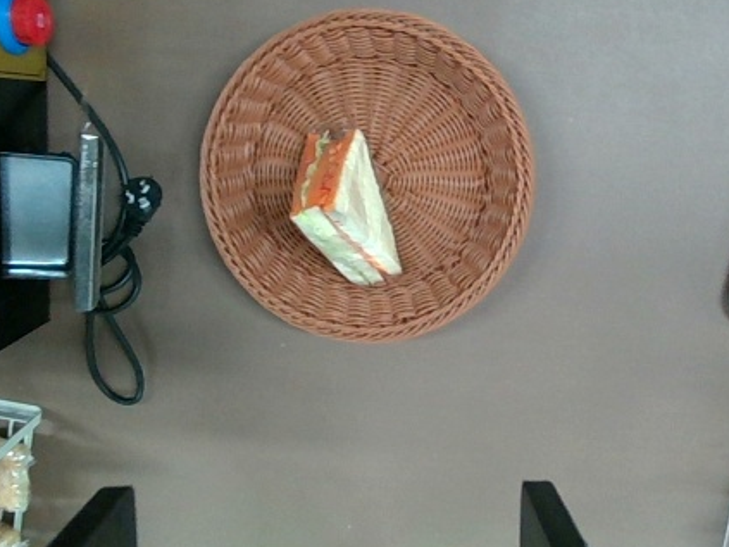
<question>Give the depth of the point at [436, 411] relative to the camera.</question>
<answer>27.2 in</answer>
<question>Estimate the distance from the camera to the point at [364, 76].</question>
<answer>23.6 in</answer>
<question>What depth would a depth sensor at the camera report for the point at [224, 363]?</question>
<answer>27.1 in</answer>
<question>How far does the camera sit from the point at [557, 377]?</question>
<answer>26.6 in</answer>
